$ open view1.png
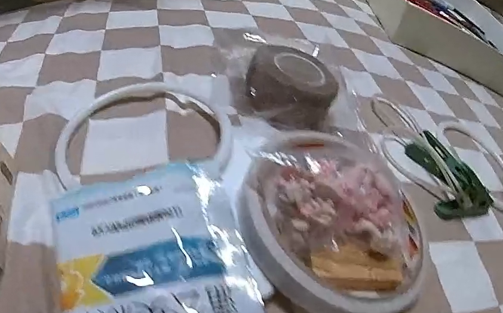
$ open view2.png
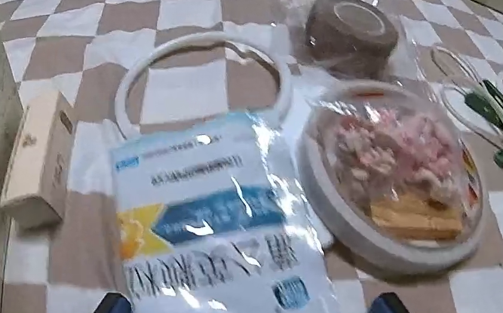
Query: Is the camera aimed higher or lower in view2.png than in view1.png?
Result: Lower.
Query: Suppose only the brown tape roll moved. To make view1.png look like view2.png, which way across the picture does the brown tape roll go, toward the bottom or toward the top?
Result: Toward the top.
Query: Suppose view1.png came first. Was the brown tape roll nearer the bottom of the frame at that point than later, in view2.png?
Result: Yes.
